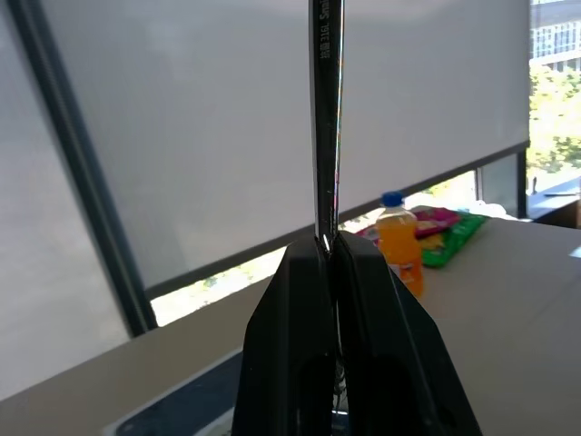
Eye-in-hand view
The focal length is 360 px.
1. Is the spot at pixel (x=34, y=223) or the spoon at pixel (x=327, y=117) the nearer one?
The spoon at pixel (x=327, y=117)
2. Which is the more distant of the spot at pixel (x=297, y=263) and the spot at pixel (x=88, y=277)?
The spot at pixel (x=88, y=277)
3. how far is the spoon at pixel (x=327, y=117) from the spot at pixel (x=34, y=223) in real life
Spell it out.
Six hundred eighty-eight millimetres
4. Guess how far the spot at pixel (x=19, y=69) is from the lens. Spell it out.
Five hundred sixty-eight millimetres
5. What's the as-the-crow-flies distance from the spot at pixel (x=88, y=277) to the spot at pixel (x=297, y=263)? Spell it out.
Seven hundred one millimetres
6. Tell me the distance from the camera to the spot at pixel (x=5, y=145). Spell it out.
Five hundred seventy-three millimetres
